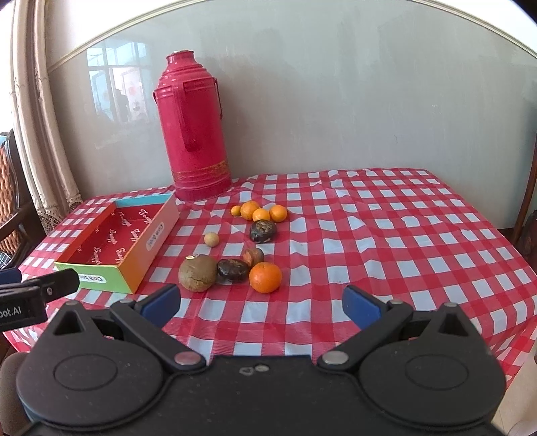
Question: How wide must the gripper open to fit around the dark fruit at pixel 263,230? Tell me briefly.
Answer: Maybe 4.4 cm.

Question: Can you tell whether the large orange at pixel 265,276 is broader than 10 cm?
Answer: No.

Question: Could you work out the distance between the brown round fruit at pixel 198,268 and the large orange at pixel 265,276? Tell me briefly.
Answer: 8.9 cm or so.

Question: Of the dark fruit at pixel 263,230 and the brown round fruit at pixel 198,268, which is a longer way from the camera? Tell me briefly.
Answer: That would be the dark fruit.

